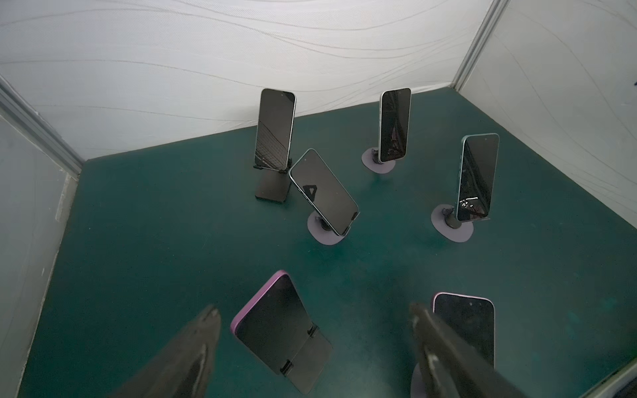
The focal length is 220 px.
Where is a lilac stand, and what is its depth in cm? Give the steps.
Pixel: (326, 239)
Edge pixels: (308, 218), (336, 243)
Size in pixels = sqrt((336 - 308)^2 + (243 - 218)^2) = 38 px
Real size: about 7.5 cm
Depth = focal length * real size / size in pixels = 220 * 7.5 / 38 = 43.4 cm
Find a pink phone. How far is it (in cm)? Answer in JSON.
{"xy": [467, 312], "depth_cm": 26.3}
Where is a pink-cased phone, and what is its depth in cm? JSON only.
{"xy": [282, 272], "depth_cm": 23.1}
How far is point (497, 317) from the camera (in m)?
0.38
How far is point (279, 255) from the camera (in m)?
0.43
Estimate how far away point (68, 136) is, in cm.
51.0
